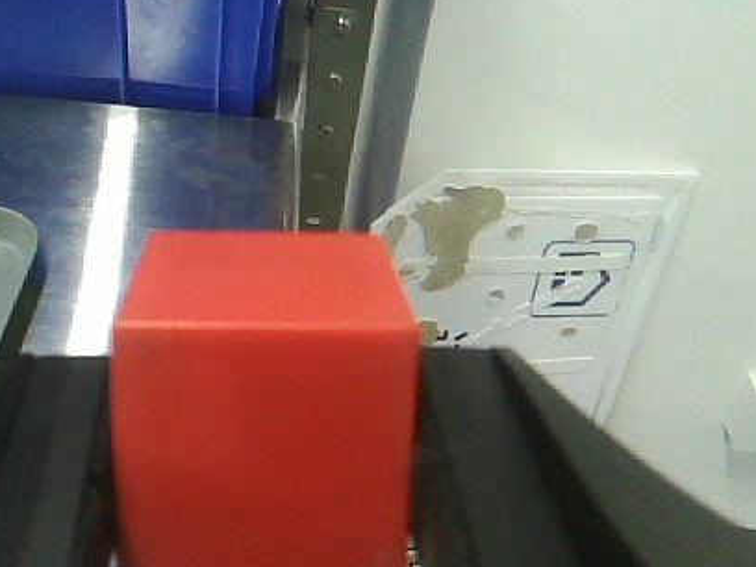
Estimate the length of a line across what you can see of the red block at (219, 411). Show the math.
Physical span: about 3.3 cm
Edges: (111, 410), (413, 414)
Span in pixels = sqrt((413 - 111)^2 + (414 - 410)^2) = 302 px
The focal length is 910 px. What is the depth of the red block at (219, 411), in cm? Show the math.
Distance from the camera = focal length * physical span / span in pixels = 910 * 3.3 / 302 = 9.9 cm
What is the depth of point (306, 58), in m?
0.717
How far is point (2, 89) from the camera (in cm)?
62.6
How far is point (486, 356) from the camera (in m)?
0.110
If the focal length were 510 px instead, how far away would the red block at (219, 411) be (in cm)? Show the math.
Distance from the camera = focal length * physical span / span in pixels = 510 * 3.3 / 302 = 5.6 cm
